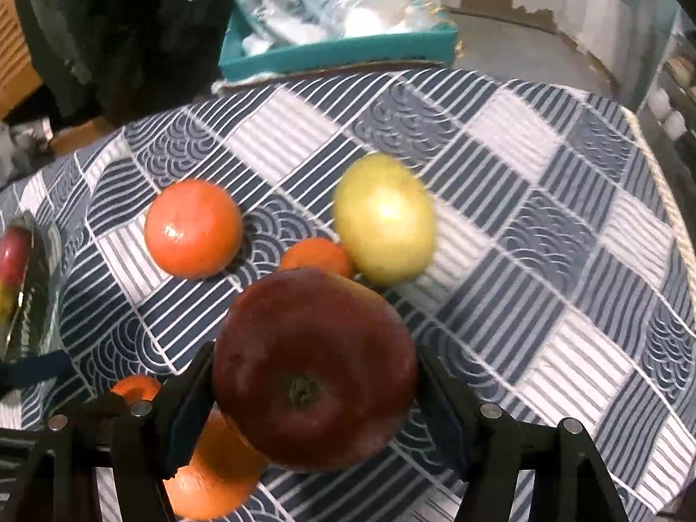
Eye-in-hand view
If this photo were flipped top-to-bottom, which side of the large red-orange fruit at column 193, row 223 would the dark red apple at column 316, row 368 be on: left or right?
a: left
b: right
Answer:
b: right
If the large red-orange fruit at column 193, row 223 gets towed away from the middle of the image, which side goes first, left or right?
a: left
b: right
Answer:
a: left
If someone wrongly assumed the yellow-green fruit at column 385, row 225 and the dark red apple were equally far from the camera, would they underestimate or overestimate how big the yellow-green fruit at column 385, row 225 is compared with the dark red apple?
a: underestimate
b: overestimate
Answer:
a: underestimate
